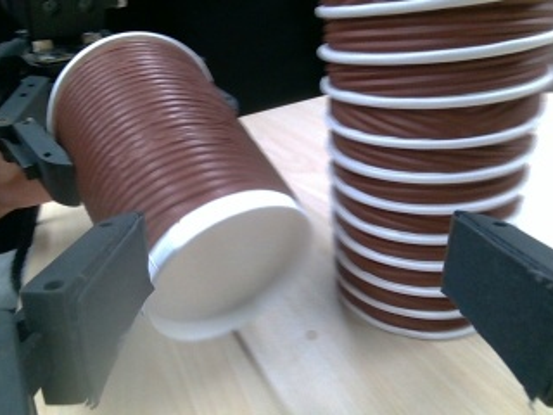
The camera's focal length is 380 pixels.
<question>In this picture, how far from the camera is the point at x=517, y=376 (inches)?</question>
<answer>3.1 in</answer>
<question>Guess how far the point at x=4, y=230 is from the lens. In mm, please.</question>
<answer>1251 mm</answer>
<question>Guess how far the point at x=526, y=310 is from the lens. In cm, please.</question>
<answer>7.5 cm</answer>
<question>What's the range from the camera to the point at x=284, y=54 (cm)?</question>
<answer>108.9 cm</answer>
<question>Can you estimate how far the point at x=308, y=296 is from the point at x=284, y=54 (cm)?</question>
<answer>100.4 cm</answer>
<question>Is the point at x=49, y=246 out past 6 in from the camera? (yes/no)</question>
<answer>yes</answer>
